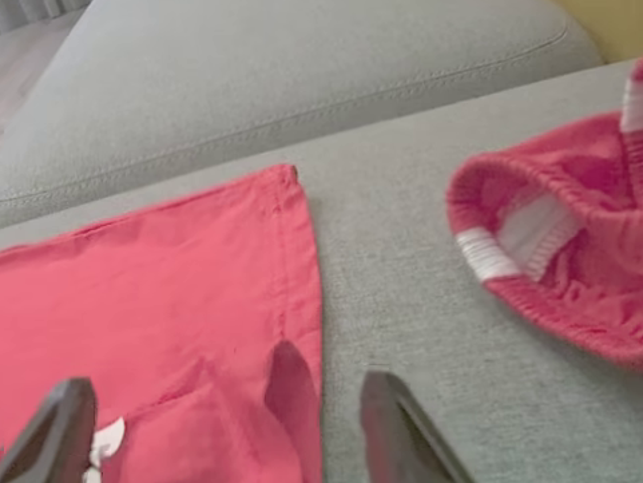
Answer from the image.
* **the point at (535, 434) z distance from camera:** 0.171 m
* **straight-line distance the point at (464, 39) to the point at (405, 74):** 0.057 m
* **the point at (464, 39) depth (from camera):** 0.561 m
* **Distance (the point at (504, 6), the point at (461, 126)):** 0.290 m
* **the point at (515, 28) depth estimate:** 0.569 m
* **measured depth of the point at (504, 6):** 0.599 m
